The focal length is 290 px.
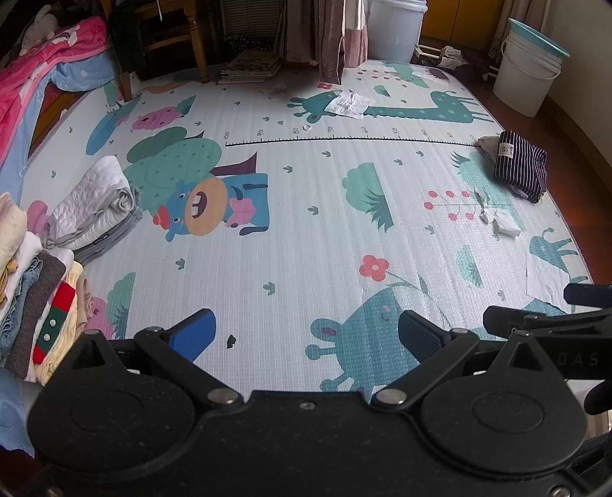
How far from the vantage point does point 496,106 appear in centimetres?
100.2

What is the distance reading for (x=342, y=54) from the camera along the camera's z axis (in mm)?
686

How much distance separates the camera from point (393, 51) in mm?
1093

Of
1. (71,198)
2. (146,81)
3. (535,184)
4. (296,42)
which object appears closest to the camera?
(71,198)

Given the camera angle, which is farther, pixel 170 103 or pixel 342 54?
pixel 170 103

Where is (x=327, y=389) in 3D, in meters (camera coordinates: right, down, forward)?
(0.031, 0.225, 0.409)

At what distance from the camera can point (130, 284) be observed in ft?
1.63

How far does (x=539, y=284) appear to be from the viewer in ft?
1.66

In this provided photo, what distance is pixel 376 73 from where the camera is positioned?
1027 millimetres

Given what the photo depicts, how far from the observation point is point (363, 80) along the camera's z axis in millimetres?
973

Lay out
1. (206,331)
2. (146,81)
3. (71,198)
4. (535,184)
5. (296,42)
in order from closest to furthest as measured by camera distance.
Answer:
(206,331) → (71,198) → (535,184) → (296,42) → (146,81)

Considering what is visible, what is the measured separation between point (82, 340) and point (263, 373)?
0.39m

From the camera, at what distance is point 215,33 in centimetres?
106.0

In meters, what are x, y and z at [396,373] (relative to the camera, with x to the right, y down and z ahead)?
(0.146, 0.209, 0.421)

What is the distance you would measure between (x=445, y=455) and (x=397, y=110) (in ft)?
3.28

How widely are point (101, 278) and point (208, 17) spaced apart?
4.119 ft

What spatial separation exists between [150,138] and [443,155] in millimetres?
906

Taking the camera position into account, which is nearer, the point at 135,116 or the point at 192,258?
the point at 192,258

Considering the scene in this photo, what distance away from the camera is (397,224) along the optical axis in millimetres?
587

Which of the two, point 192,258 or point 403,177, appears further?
point 403,177

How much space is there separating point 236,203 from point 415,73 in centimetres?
107.8

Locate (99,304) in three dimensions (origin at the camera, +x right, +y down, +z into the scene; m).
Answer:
(-0.436, 0.119, 0.467)

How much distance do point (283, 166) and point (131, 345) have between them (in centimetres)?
63.9
